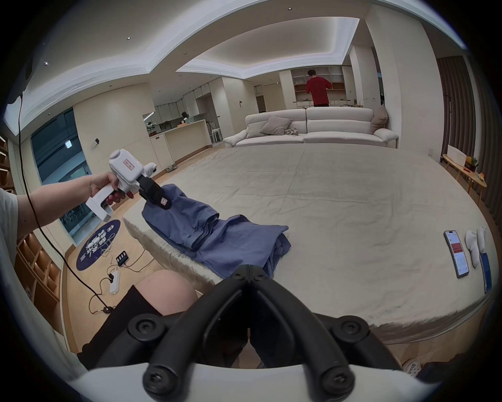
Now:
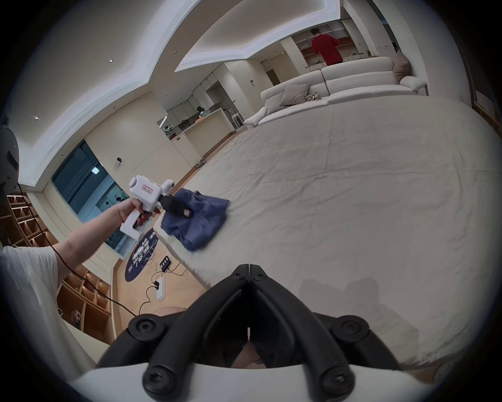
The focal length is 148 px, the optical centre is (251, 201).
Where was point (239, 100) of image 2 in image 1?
[223, 116]
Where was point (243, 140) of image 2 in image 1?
[222, 157]
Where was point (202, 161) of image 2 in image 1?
[173, 167]
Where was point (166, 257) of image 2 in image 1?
[124, 252]
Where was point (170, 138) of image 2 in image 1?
[150, 135]
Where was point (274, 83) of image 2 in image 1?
[260, 110]
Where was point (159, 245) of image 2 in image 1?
[118, 238]
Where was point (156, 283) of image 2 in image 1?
[111, 275]
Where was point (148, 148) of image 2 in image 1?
[127, 138]
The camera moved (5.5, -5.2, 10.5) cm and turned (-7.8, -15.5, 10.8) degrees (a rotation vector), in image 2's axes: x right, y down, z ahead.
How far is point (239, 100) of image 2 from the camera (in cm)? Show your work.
Same point in image 1: (223, 116)
Lens distortion: too large to triangulate
Depth ≈ 419.8 cm
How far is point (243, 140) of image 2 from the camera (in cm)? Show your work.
Same point in image 1: (222, 157)
Lens distortion: small
Without the rotation = (222, 157) rotated by (7.8, 15.5, -10.8) degrees = (252, 138)
Disparity in x = 252 - 243 = 9 px, too small to triangulate
Depth ≈ 103.0 cm
